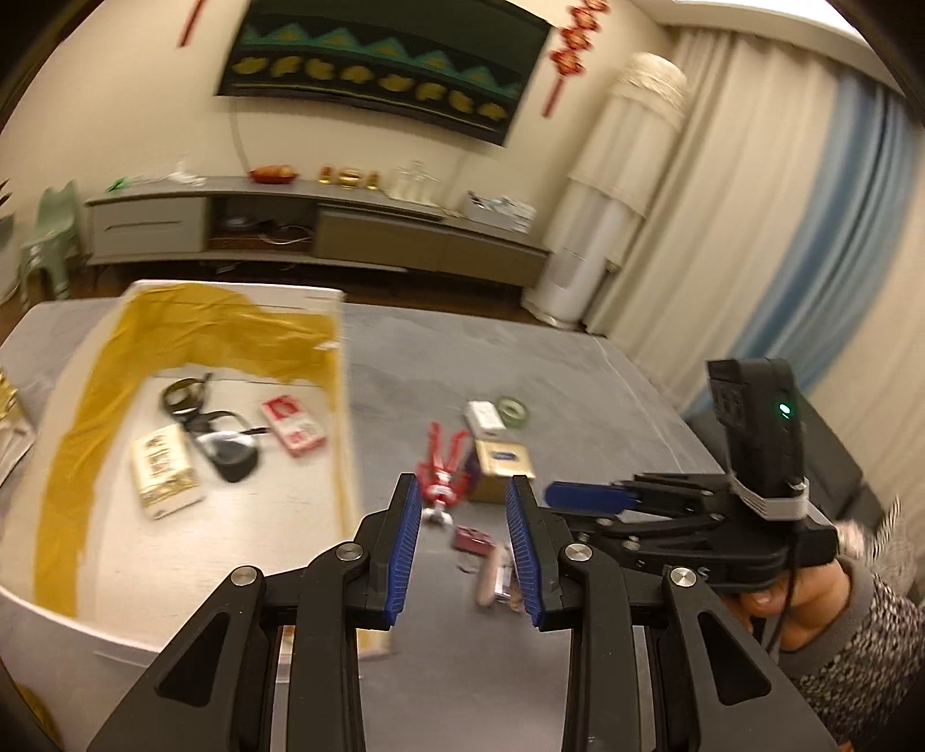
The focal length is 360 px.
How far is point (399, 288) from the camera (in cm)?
170.0
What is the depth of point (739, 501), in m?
0.145
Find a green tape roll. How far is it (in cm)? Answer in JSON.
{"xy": [512, 412], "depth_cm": 46.6}
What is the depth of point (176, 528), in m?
0.200
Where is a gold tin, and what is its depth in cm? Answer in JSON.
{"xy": [499, 469], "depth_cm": 31.6}
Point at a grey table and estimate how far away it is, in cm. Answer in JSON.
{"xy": [578, 376], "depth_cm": 62.1}
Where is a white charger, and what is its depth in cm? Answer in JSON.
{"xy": [483, 417], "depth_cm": 41.0}
